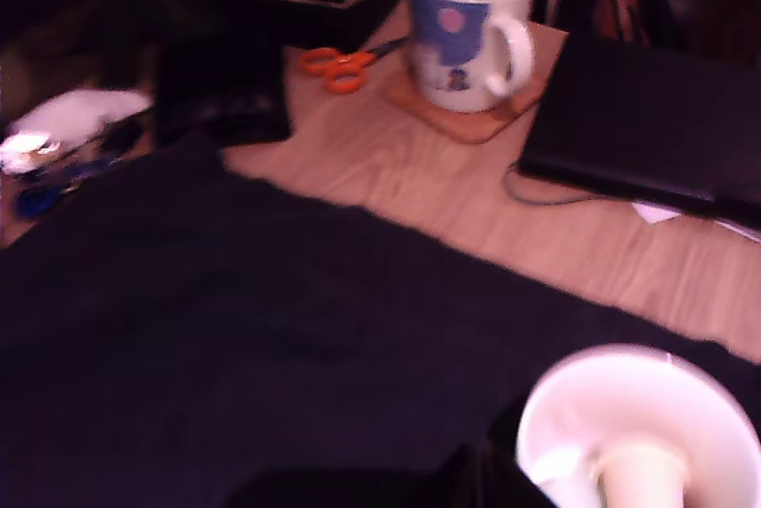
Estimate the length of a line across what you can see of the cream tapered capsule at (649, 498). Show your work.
True size ≈ 3.0 cm
Opposite edges: (602, 498), (683, 498)
Size in the image = 683 - 602 = 81 px
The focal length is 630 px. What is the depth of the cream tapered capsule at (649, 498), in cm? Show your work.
Distance = focal length · true size / size in the image = 630 · 3.0 / 81 = 23.3 cm
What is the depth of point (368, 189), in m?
0.391
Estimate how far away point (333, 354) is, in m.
0.303
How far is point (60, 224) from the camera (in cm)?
31.5
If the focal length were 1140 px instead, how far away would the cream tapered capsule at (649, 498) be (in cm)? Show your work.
Distance = focal length · true size / size in the image = 1140 · 3.0 / 81 = 42.2 cm
